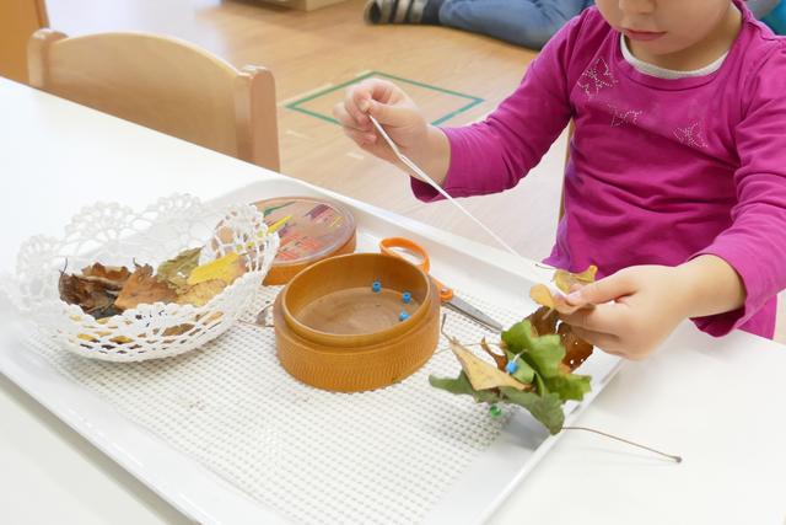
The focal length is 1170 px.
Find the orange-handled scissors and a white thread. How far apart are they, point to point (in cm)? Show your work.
Orange-handled scissors: pixel (425, 264), depth ~ 99.5 cm
White thread: pixel (462, 208), depth ~ 94.9 cm
Offset in the image plane ~ 5.4 cm
Depth offset = 99.5 - 94.9 = 4.6 cm
Total distance = sqrt(offset in the image plane**2 + depth offset**2) = sqrt(5.4**2 + 4.6**2) = 7.1 cm
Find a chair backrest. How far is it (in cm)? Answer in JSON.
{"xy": [163, 89], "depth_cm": 135.8}
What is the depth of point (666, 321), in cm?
83.5
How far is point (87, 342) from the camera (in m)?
0.85
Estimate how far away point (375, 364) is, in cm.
86.1
